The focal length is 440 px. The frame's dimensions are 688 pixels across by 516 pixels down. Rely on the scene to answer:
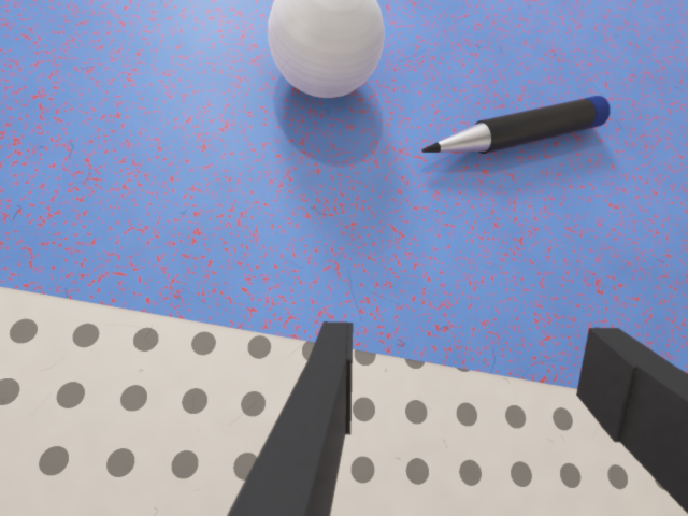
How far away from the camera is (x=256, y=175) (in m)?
0.21

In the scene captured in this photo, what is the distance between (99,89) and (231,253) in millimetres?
108

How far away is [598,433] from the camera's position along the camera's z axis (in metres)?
0.20

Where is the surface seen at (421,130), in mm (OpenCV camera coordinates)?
(43, -70, 242)

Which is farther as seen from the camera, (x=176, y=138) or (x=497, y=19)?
(x=497, y=19)

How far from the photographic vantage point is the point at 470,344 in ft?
0.67

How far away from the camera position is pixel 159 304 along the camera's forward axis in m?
0.18

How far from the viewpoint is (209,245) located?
198 mm

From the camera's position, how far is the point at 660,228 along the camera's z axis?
24.7cm

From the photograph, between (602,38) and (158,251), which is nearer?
(158,251)

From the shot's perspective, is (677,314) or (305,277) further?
(677,314)

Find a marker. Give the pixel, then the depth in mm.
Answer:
(527, 127), 235 mm

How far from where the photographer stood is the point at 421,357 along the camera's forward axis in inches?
7.74

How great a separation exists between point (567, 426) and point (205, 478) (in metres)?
0.15

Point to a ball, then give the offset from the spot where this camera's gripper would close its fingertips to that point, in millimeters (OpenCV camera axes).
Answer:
(326, 43), offset (-42, -122, 68)

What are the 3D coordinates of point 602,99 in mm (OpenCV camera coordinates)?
(147, -90, 251)

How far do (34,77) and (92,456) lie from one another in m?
0.18

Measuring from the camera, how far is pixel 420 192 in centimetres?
22.8

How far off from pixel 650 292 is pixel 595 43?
0.17 m
